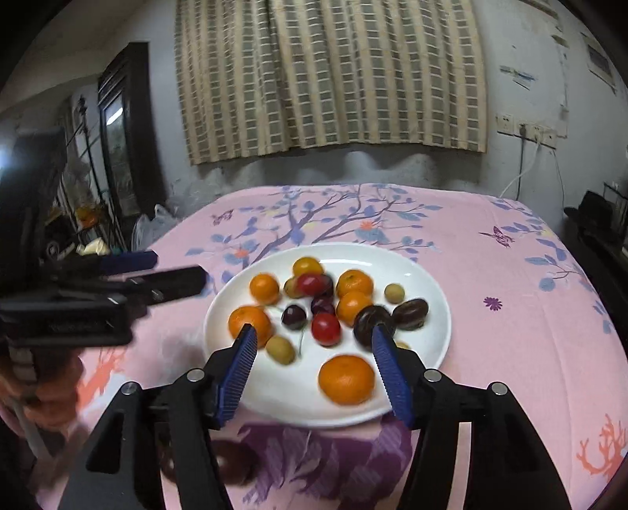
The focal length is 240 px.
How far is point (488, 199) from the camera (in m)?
0.473
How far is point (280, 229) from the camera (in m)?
0.460
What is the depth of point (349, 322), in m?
0.235
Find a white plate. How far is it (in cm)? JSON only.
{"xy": [286, 394], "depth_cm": 18.9}
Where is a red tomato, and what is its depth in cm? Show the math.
Pixel: (325, 326)
Opposite edges: (326, 313), (326, 346)
Size in pixels = 346 - 313 = 33 px
Physical size: about 3.2 cm
Distance = focal length * physical size / size in pixels = 240 * 3.2 / 33 = 23.3 cm
